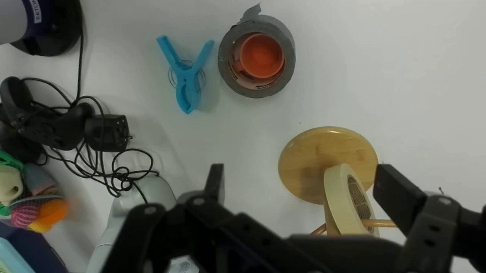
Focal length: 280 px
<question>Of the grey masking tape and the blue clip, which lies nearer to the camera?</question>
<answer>the grey masking tape</answer>
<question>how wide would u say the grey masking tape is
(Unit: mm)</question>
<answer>I'd put it at 99 mm.</answer>
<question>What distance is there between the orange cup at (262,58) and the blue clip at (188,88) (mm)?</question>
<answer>The distance is about 130 mm.</answer>
